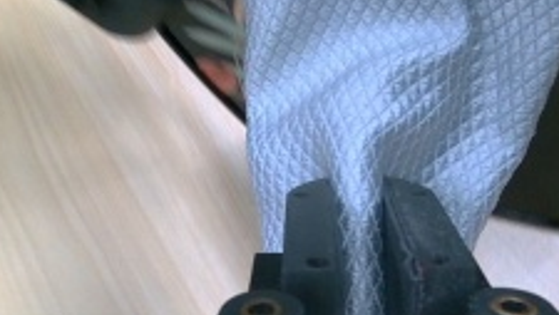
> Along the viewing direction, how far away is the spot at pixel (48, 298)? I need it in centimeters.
20.5 cm
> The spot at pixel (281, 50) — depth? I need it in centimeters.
9.9 cm
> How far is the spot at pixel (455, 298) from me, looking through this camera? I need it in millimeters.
71 mm
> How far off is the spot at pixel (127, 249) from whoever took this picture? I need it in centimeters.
20.6 cm
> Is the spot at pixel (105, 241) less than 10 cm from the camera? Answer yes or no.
No
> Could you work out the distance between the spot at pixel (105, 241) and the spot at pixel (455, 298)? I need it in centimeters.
16.6 cm
